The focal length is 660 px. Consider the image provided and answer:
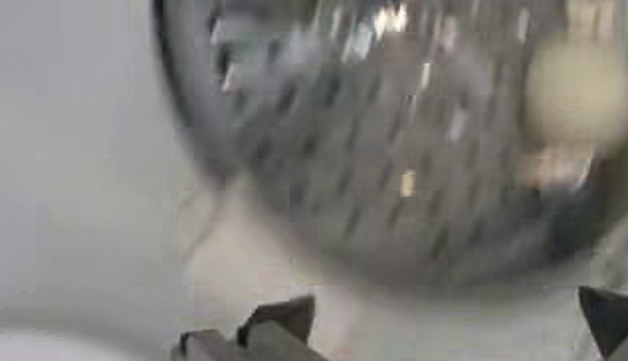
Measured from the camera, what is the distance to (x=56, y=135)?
0.46 metres

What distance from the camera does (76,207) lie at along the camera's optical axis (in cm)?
46.1

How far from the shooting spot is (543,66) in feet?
1.22

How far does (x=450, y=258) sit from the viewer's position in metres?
0.36

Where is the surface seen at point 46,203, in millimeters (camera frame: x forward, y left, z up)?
(457, 170, -14)

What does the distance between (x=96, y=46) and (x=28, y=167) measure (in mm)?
89

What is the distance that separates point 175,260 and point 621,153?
0.31m

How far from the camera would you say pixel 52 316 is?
1.507 ft

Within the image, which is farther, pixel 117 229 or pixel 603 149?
pixel 117 229

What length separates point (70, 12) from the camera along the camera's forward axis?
455mm

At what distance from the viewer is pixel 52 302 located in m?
0.46

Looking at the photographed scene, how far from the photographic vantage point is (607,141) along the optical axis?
0.36m

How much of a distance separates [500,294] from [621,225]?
3.13 inches

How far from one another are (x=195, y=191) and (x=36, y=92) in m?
0.12

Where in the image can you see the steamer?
(210, 76)

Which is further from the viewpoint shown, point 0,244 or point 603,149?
point 0,244

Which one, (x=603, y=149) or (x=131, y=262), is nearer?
(x=603, y=149)

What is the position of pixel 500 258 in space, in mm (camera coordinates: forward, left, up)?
(358, -105, -44)
